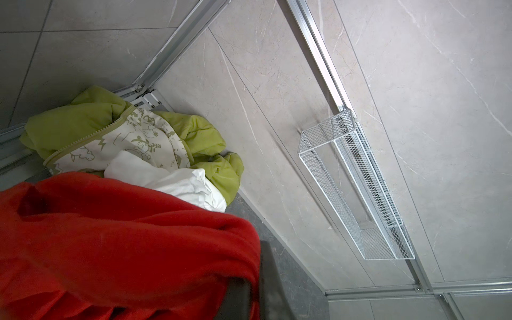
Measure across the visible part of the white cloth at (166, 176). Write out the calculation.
Actual span ≈ 21.5 cm
Endpoints: (112, 159), (222, 194)
Apparent span = √((222 − 112)² + (194 − 159)²) = 115 px
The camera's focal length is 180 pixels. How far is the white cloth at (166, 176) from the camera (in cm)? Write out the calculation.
Distance from the camera = focal length × actual span / apparent span = 180 × 21.5 / 115 = 33.7 cm
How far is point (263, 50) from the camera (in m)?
0.432
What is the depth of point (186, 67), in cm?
49.0
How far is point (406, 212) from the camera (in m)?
0.584
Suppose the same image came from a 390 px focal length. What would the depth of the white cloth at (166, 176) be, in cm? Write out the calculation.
Distance from the camera = focal length × actual span / apparent span = 390 × 21.5 / 115 = 72.9 cm
